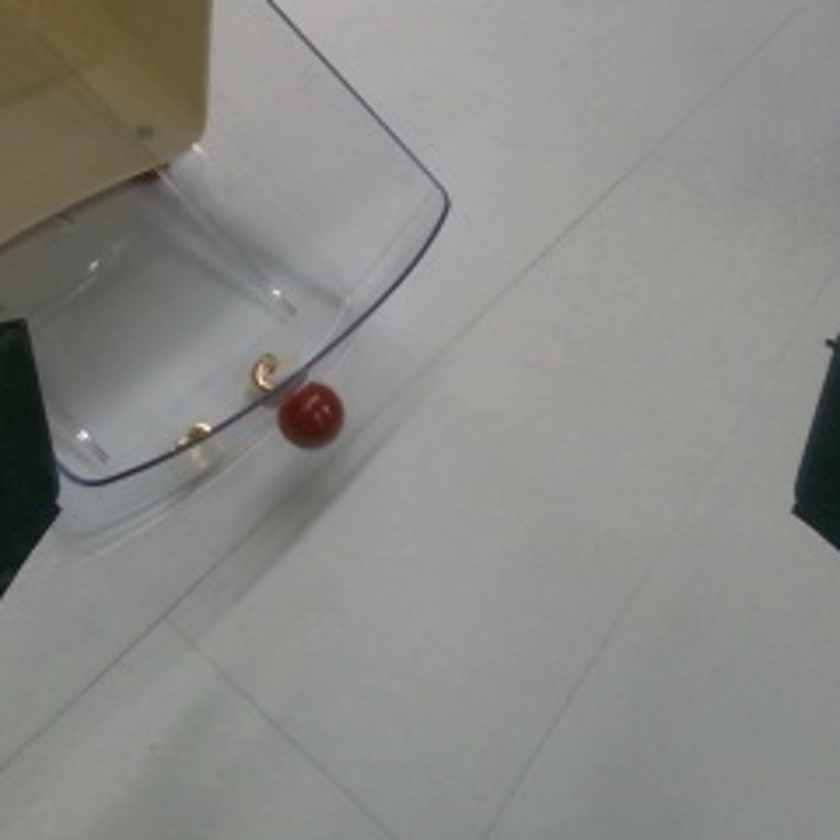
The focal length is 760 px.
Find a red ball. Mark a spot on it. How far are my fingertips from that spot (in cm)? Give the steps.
Where the fingertips would meet: at (408, 387), depth: about 10.8 cm
Red ball: at (309, 414), depth: about 18.8 cm
Ahead = object depth - fingertip depth = 18.8 - 10.8 = 8.0 cm
Right of the fingertips: about -2.1 cm
Down from the fingertips: about 0.3 cm
Distance = sqrt(ahead^2 + right^2 + down^2) = sqrt(8.0^2 + (-2.1)^2 + 0.3^2) = 8.3 cm
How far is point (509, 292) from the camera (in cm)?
27.1
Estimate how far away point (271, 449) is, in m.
0.218
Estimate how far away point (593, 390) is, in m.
0.255
